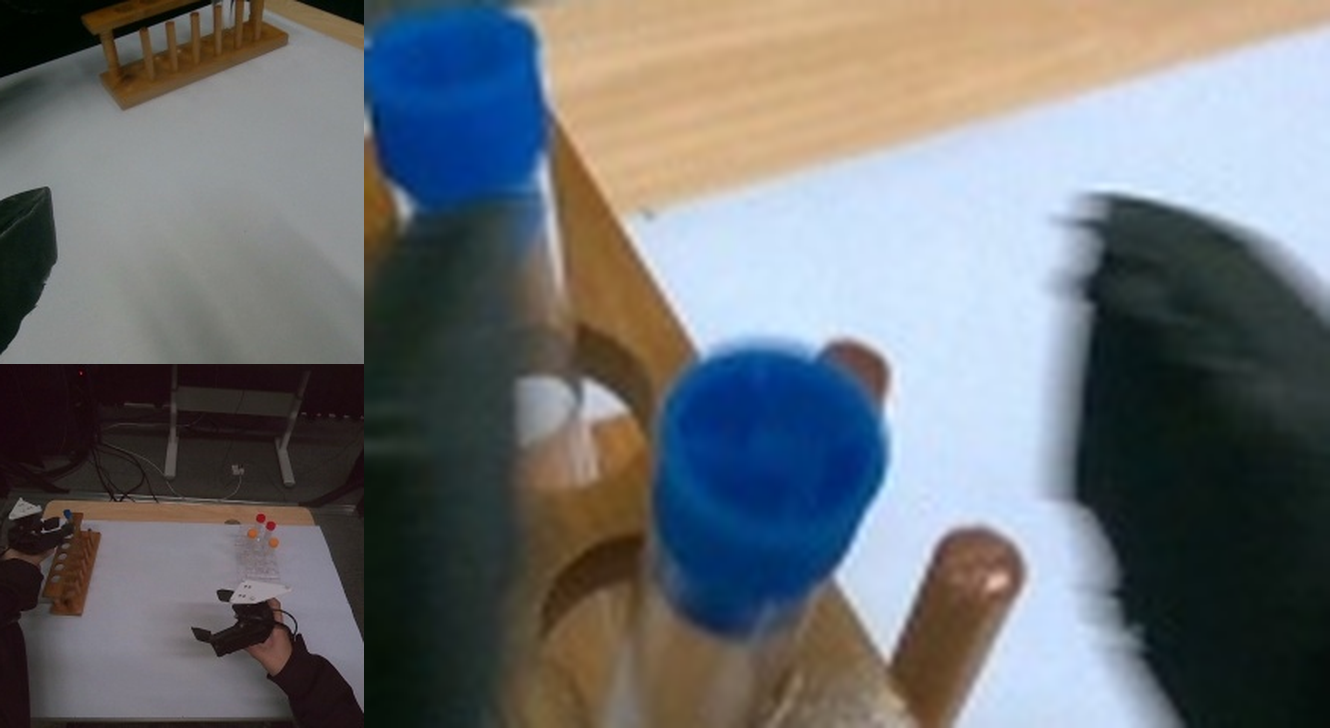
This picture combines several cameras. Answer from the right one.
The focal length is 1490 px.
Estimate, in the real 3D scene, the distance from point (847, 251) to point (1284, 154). 10.9 centimeters.
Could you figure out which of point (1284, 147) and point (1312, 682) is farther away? Point (1284, 147).
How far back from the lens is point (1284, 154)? 34.3 centimeters.
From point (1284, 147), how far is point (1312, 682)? 28.4 centimeters.
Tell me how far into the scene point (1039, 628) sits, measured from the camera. 24.9 centimeters.
